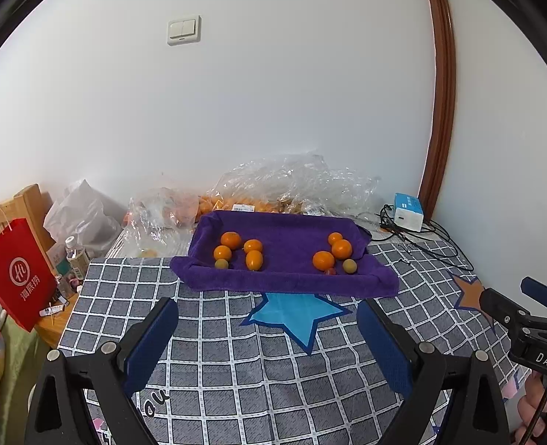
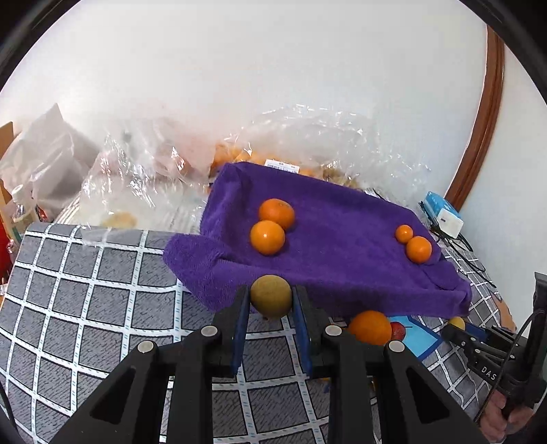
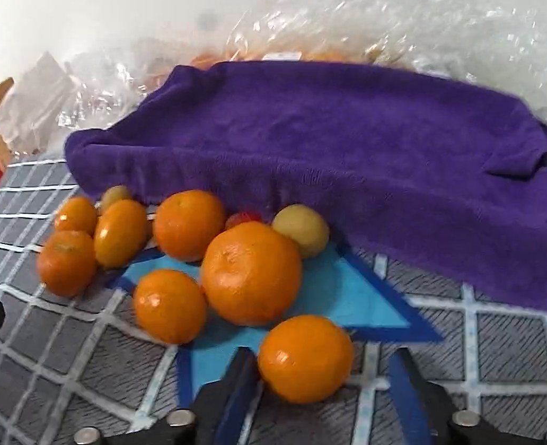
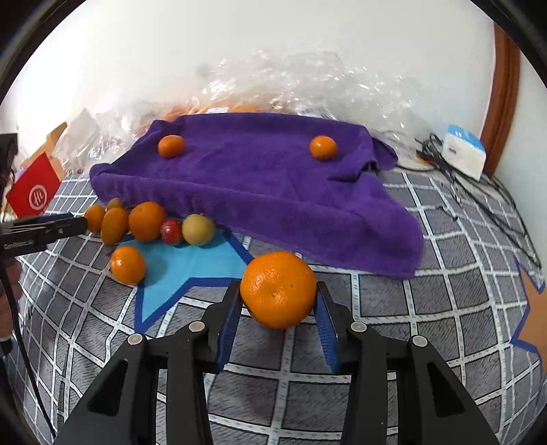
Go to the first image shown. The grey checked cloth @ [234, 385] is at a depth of 21.7 cm.
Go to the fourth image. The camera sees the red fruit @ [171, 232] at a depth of 16.0 cm.
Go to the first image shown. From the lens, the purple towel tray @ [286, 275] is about 35.1 cm away.
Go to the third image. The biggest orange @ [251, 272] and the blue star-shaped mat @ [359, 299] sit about 5.2 cm from each other.
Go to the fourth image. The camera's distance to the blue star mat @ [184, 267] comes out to 15.7 cm.
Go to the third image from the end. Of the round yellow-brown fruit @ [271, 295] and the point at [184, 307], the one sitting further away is the point at [184, 307].
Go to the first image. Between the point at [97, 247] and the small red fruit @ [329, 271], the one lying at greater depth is the point at [97, 247].
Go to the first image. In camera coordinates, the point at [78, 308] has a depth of 27.0 cm.
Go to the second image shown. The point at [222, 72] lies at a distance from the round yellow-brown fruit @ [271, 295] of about 40.4 cm.
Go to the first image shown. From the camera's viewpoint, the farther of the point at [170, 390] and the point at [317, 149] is the point at [317, 149].
